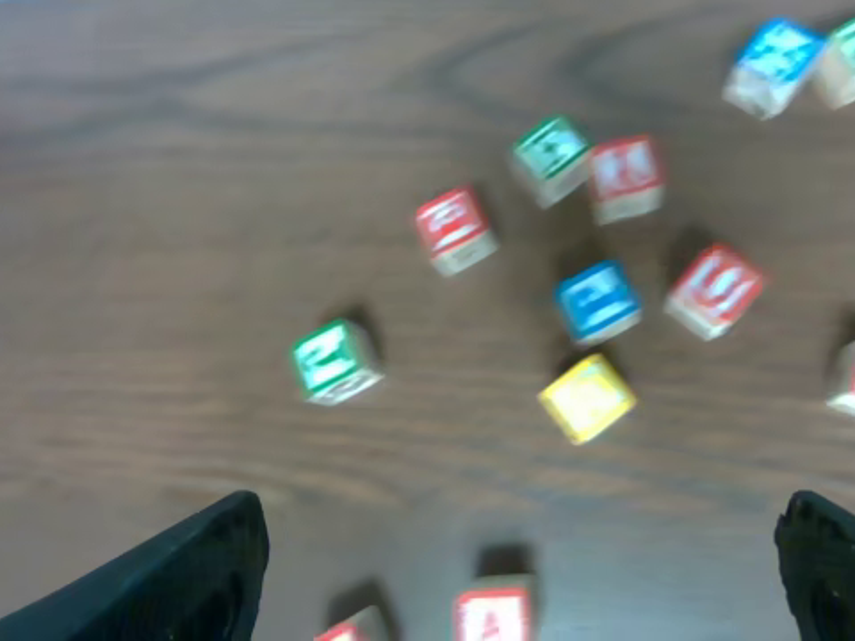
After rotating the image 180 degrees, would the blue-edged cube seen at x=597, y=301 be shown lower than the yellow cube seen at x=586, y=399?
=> yes
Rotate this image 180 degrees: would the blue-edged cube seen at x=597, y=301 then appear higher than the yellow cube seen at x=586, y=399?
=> no
